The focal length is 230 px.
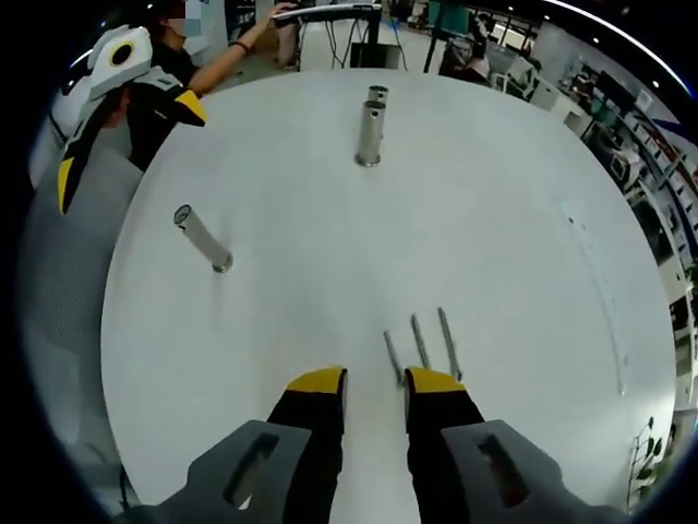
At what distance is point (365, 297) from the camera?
0.507 feet

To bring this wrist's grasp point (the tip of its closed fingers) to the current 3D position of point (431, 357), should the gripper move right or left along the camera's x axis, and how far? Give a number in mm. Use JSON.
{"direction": "right", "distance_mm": 41}

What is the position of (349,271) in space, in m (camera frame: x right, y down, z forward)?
(-0.009, 0.003, 0.162)

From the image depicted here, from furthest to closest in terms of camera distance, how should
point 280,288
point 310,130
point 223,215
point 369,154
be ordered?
point 310,130 > point 369,154 > point 223,215 > point 280,288

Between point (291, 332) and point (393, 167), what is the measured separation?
178mm

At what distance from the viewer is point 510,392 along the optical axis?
127 mm

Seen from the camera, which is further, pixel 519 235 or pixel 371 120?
pixel 519 235

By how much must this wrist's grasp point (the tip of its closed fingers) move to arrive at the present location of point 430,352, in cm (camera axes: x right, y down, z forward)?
(4.0, -0.6, 1.5)

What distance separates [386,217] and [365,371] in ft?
0.390

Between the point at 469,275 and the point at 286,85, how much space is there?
448mm

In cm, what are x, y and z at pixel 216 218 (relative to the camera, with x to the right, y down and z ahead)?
(-13.2, -4.3, 17.5)

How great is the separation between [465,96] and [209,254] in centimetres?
53.6

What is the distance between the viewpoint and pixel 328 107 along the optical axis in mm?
274

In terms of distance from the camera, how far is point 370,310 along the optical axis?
0.151m

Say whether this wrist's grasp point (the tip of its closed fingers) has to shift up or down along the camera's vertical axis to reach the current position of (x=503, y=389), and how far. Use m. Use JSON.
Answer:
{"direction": "down", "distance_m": 0.028}

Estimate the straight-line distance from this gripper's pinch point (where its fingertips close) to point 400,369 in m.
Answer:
0.022

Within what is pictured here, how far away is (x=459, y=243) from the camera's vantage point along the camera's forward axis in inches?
7.09

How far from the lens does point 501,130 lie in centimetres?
30.2

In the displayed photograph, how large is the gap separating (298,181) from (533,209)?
10.43 inches

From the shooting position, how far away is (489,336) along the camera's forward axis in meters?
0.147

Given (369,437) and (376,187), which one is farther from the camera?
(376,187)

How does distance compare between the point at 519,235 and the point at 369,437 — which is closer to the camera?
the point at 369,437

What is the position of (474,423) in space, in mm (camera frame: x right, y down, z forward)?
(38, 53, 58)

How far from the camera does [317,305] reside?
5.90 inches

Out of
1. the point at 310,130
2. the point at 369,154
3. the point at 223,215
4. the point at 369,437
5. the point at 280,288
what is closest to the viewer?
the point at 369,437

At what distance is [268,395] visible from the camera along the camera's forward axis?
0.394 ft

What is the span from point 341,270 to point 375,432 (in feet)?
0.369
